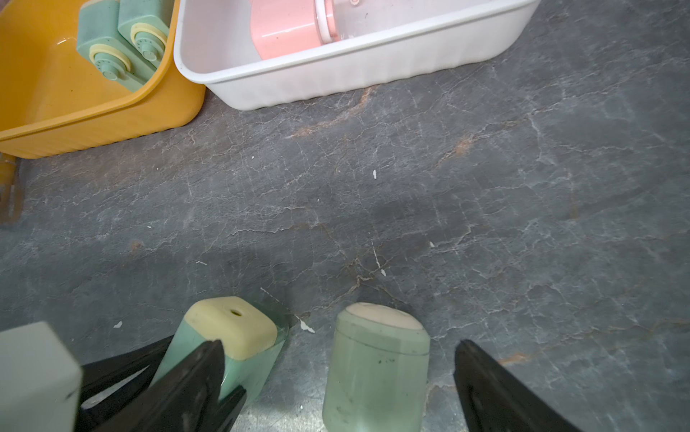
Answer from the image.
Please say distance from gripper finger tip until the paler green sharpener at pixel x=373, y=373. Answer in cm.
Roughly 4.0 cm.
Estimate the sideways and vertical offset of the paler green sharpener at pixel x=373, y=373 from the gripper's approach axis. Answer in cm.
Right: 1.7 cm, down: 3.3 cm.
